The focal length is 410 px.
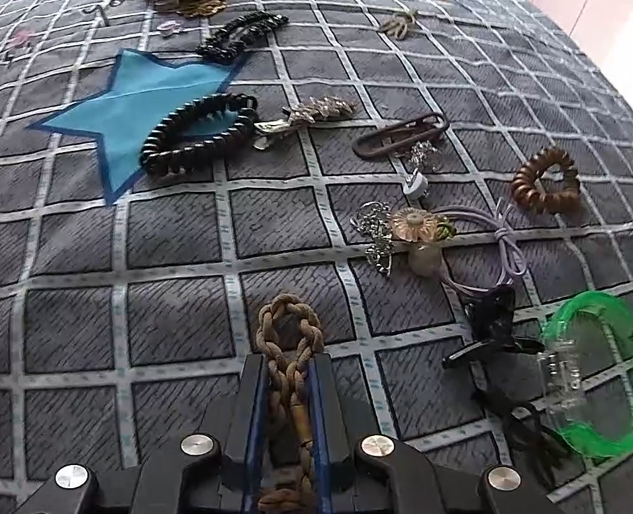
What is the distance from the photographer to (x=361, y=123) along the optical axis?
0.677ft

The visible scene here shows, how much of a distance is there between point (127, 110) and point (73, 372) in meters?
0.139

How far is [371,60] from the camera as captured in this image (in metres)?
0.244

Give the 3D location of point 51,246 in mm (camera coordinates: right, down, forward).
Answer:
(-108, -5, 143)

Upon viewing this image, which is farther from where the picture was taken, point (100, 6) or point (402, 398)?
point (100, 6)

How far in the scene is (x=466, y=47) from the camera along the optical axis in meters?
0.284

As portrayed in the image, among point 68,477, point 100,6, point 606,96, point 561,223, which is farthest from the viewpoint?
point 606,96

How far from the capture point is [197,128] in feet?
0.620

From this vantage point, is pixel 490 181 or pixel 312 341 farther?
pixel 490 181

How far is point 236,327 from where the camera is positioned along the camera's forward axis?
0.139 metres

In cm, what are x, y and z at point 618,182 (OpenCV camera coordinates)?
(21.6, -5.3, 23.0)

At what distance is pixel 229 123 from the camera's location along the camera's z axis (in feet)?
0.635

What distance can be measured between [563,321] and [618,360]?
0.052 meters

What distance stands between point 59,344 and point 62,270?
3.1cm

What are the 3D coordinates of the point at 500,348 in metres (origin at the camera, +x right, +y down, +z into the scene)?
(0.069, 0.034, 0.139)

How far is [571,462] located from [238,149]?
0.662 feet

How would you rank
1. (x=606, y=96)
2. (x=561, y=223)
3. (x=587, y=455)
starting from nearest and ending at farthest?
1. (x=587, y=455)
2. (x=561, y=223)
3. (x=606, y=96)

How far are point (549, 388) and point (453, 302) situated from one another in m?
0.056

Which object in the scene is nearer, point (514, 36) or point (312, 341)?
point (312, 341)

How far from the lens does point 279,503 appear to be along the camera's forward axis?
105mm

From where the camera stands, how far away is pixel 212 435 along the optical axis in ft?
0.269

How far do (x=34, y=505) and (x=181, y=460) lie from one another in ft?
0.103

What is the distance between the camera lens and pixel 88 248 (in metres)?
0.145
